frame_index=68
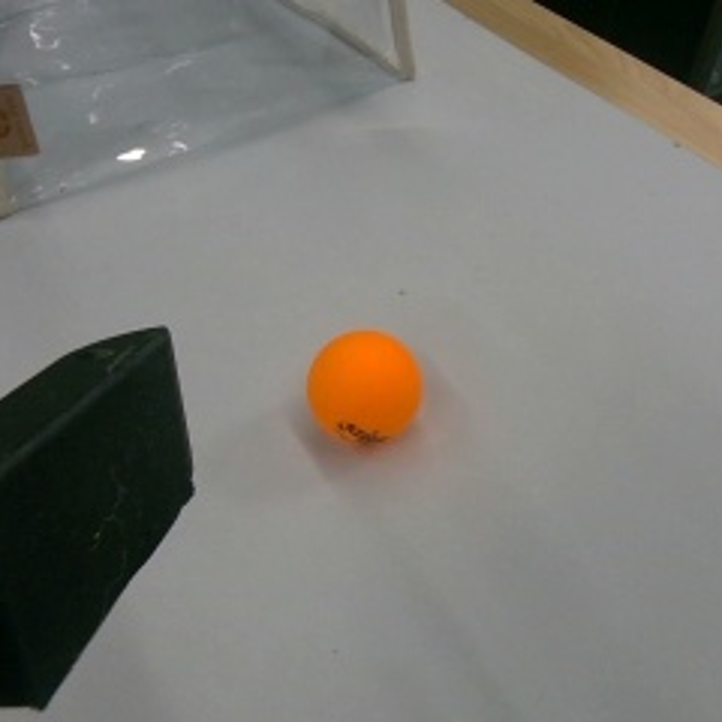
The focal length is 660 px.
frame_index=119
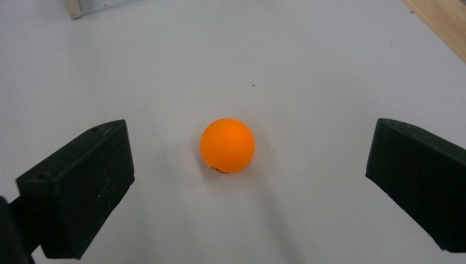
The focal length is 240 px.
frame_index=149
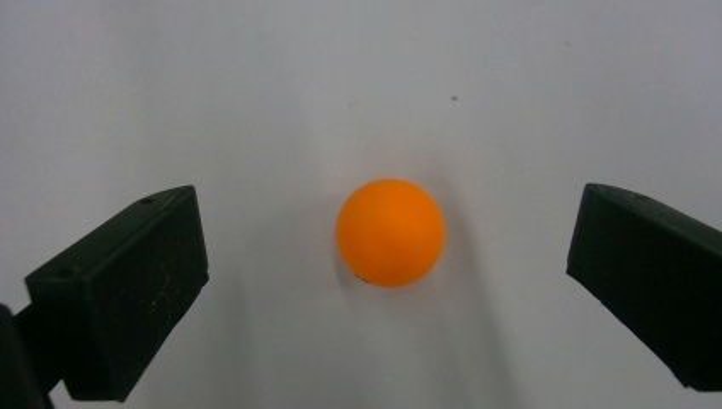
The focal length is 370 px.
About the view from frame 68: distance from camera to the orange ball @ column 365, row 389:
212 millimeters
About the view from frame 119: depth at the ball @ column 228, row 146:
157 millimeters
